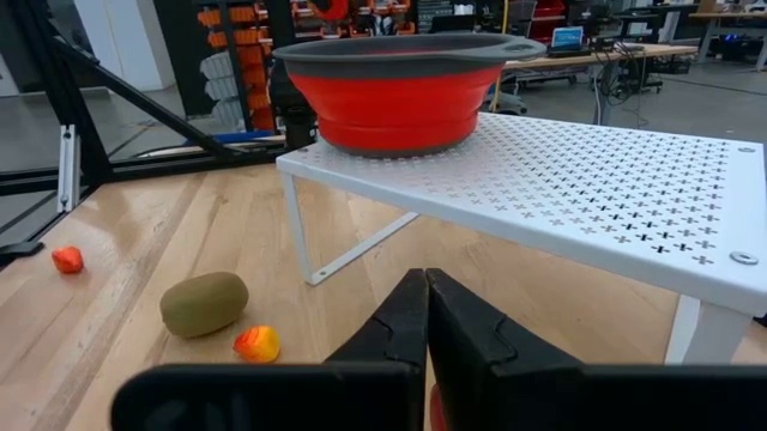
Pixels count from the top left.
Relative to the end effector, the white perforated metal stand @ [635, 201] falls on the right.
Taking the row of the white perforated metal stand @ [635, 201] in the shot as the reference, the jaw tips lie below it.
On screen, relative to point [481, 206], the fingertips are lower.
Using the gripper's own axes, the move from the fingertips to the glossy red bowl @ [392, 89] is 0.6 cm left, 4.6 cm up and 16.5 cm forward.
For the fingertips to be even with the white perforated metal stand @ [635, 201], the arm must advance 11.4 cm.
